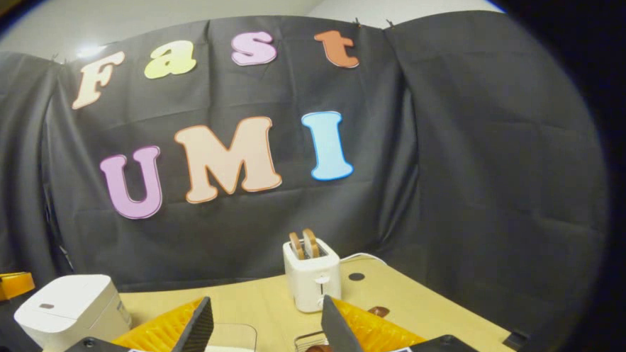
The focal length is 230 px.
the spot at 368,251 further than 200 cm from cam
nope
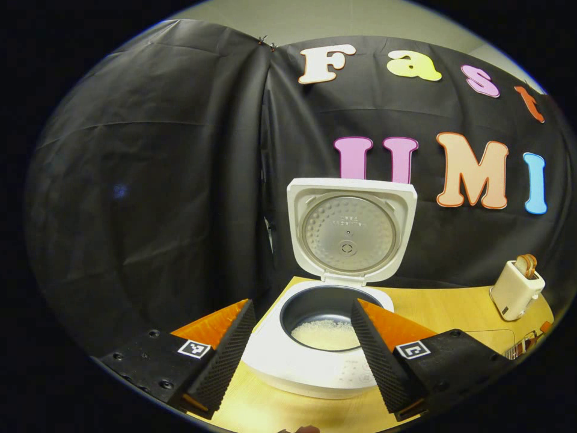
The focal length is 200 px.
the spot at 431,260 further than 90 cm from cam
nope
